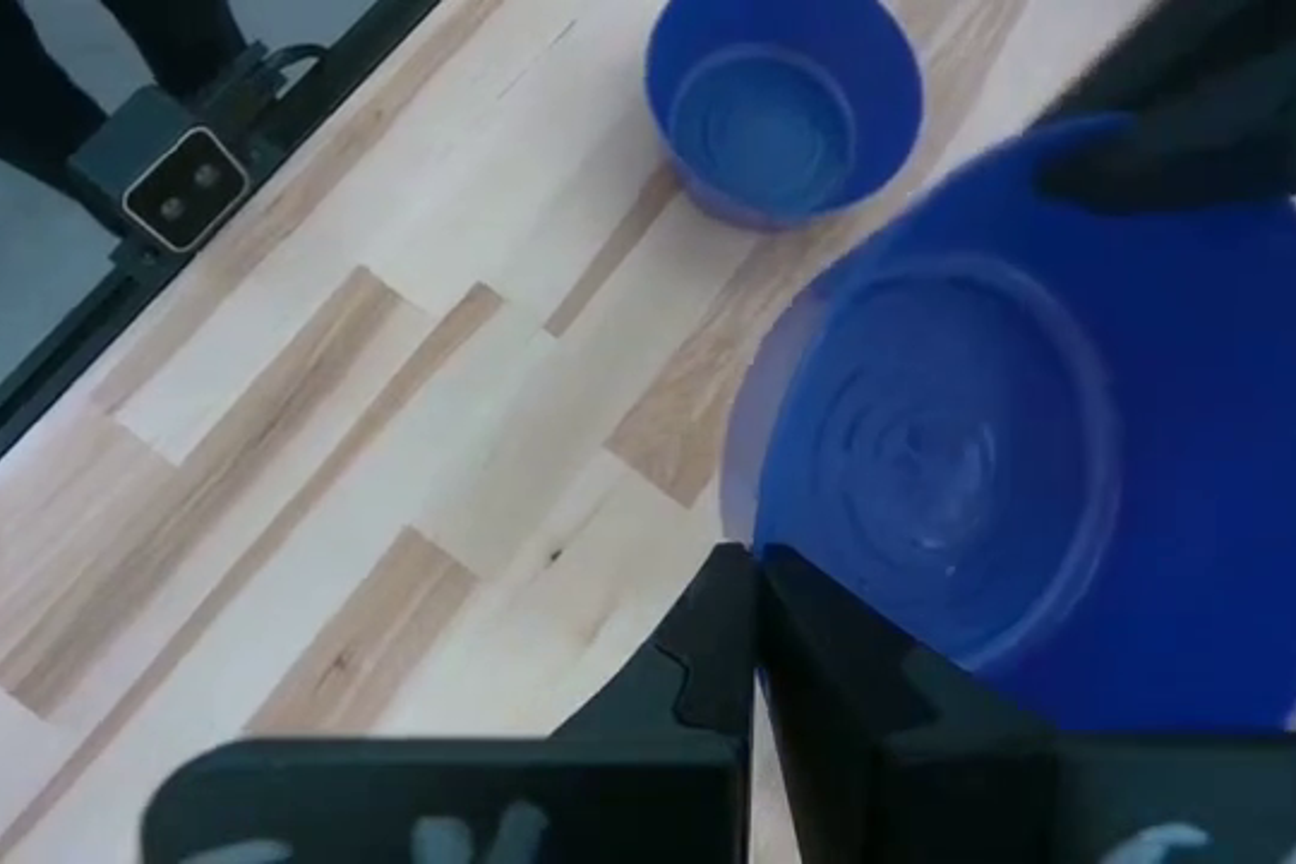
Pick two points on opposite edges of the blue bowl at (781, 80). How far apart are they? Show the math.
True size ≈ 11.4 cm
Opposite edges: (654, 114), (920, 114)
Apparent size = 920 − 654 = 266 px
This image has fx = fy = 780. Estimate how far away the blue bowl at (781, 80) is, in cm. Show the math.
Depth = focal length × true size / apparent size = 780 × 11.4 / 266 = 33.4 cm
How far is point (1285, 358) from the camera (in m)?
0.134
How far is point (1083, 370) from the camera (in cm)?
15.4
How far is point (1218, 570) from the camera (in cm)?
14.3
